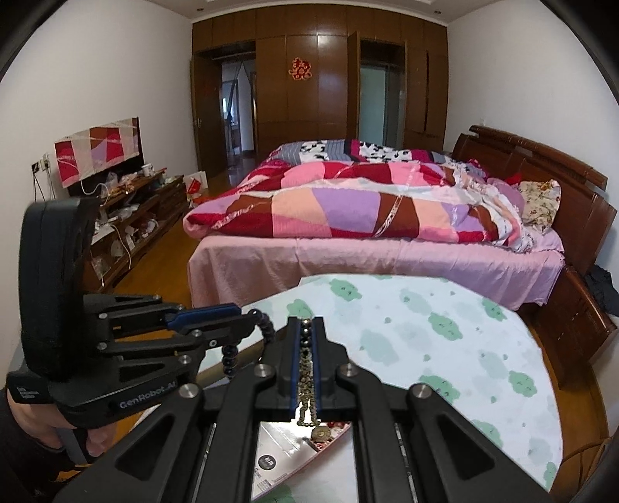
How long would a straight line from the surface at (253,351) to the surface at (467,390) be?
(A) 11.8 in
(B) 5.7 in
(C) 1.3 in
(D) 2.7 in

(A) 11.8 in

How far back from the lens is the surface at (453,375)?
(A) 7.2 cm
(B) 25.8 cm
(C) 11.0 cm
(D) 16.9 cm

(B) 25.8 cm

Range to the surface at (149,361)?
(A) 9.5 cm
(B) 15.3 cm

(A) 9.5 cm

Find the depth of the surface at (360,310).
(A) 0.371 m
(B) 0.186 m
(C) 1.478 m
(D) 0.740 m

(A) 0.371 m

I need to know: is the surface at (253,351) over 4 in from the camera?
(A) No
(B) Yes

(B) Yes

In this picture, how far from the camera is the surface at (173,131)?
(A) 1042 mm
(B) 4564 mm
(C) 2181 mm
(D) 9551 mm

(C) 2181 mm

